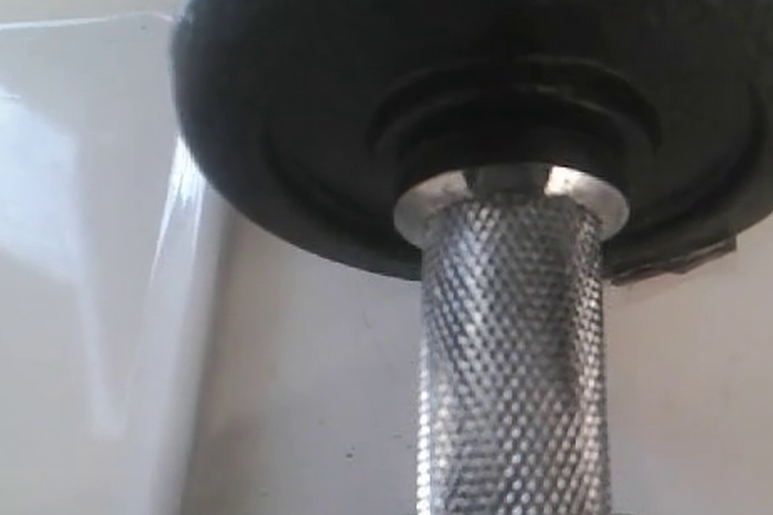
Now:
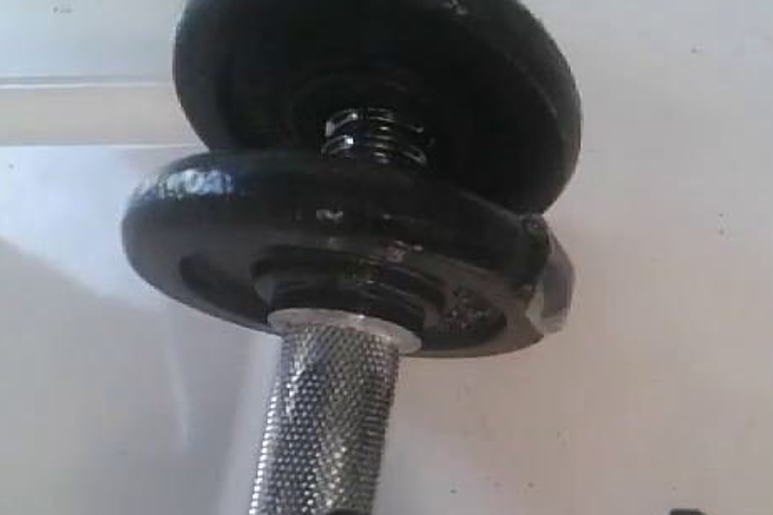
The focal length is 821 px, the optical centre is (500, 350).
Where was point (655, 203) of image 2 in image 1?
hidden
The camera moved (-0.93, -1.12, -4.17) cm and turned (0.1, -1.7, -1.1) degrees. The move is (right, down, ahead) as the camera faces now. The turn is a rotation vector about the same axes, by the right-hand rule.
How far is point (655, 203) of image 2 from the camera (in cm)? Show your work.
Match in image 1: hidden, so can't triangulate
Depth ~ 22.4 cm
